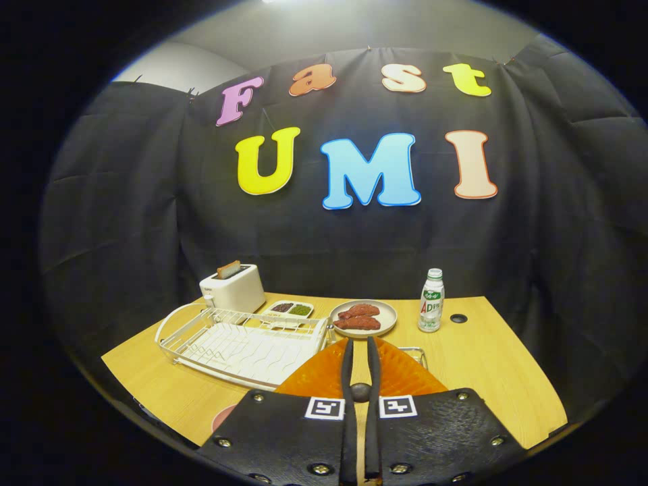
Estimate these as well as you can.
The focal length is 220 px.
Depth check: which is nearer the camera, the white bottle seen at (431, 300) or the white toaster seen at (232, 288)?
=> The white bottle
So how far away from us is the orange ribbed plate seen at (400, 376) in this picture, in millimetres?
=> 80 mm
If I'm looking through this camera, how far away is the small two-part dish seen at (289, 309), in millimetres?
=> 706 mm
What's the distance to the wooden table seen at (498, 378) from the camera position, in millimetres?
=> 252 mm
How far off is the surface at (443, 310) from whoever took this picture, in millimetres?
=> 619 mm
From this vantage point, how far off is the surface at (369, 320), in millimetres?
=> 577 mm
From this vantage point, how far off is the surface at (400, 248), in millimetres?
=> 732 mm
